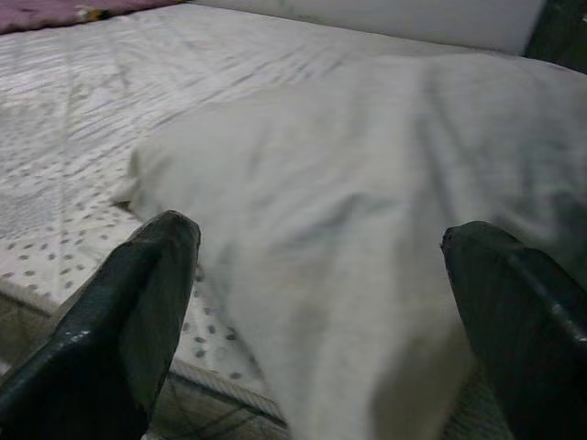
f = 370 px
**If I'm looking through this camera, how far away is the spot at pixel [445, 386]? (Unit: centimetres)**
15.5 cm.

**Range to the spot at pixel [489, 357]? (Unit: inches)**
3.2 in.

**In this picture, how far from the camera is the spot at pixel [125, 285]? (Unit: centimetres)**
6.4 cm.

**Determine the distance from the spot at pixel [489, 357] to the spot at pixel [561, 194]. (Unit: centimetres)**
24.3 cm.

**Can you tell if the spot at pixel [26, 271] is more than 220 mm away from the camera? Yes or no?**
Yes.

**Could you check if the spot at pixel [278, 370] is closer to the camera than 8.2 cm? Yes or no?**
No.

